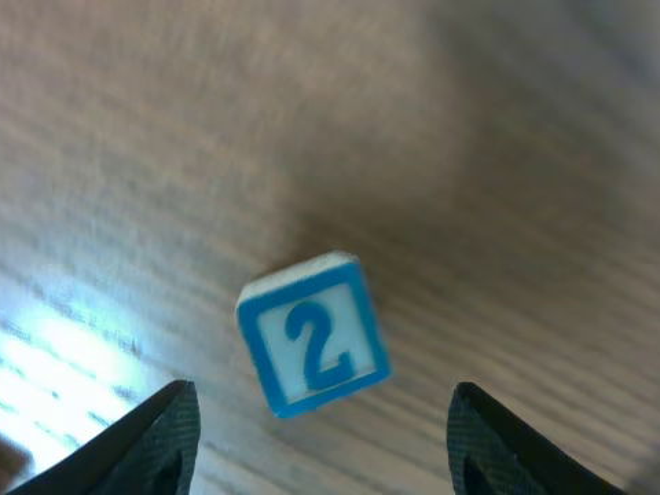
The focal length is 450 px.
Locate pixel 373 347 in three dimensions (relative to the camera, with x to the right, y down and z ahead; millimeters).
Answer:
(10, 23, 102)

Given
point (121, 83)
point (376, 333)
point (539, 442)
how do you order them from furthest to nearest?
1. point (121, 83)
2. point (376, 333)
3. point (539, 442)

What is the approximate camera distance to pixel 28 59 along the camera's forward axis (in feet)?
0.394

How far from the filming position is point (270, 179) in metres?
0.130

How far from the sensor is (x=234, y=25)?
0.416 feet

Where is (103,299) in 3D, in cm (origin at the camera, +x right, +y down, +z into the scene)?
(-6.5, 1.5, 12.5)

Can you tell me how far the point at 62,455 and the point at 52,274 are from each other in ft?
0.173

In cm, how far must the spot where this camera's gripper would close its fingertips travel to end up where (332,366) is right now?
1.0

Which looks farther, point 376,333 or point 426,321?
point 426,321

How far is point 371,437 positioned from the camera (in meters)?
0.137

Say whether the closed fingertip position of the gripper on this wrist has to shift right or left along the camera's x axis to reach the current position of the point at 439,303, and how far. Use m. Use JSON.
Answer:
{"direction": "right", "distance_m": 0.037}

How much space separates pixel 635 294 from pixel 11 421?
7.66 inches

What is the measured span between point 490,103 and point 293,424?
0.375ft

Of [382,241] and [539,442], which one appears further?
[382,241]

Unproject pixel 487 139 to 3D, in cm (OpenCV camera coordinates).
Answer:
(4.8, -3.3, 13.8)

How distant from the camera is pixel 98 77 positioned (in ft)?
0.402

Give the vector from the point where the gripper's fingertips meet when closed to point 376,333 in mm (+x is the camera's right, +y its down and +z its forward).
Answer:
(14, -14, 7)

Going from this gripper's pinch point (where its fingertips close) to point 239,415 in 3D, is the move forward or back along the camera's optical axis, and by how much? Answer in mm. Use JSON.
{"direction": "forward", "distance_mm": 37}

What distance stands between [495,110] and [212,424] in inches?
5.02

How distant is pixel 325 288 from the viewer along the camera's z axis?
9.9 centimetres

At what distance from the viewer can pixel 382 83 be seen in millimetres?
133

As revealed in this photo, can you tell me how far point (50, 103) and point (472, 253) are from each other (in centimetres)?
13.0

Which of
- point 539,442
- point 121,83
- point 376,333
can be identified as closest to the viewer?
point 539,442

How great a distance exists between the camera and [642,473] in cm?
15.0

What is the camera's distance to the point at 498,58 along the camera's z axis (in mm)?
137

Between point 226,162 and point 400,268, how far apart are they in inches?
2.38

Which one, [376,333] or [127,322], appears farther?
[127,322]
